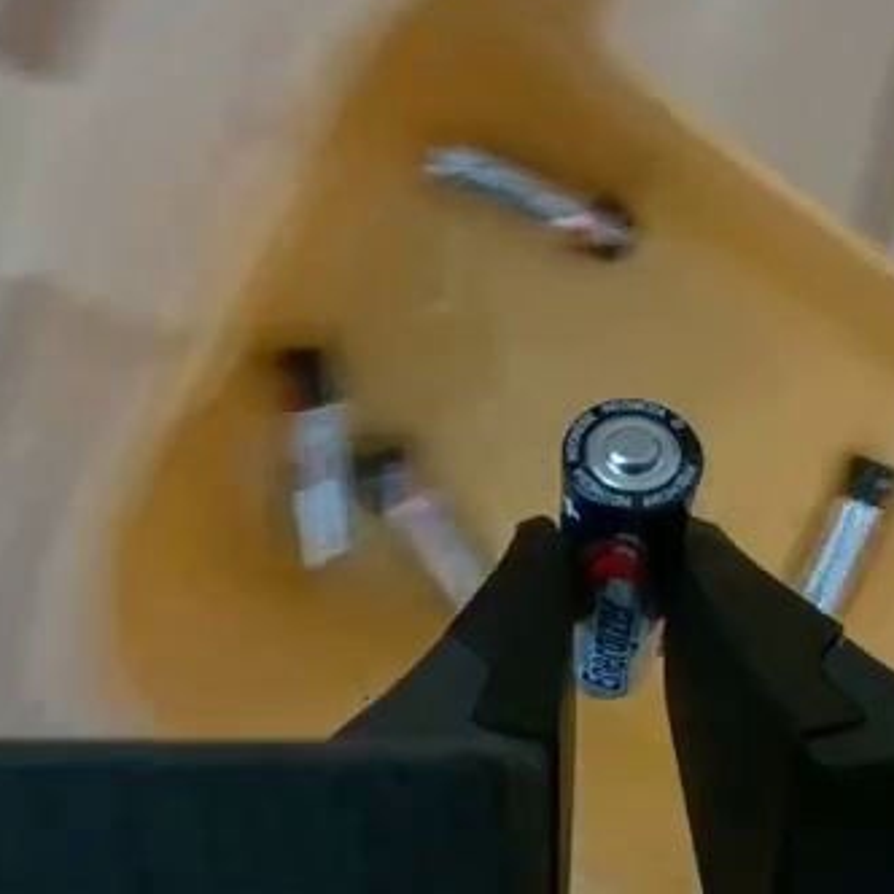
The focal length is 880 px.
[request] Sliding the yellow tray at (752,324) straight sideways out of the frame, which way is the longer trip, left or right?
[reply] Left.
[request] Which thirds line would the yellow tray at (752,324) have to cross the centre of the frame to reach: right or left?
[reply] Left.
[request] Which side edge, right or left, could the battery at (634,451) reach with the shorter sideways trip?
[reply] Right.
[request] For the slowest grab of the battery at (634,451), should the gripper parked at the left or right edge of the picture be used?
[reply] Left.
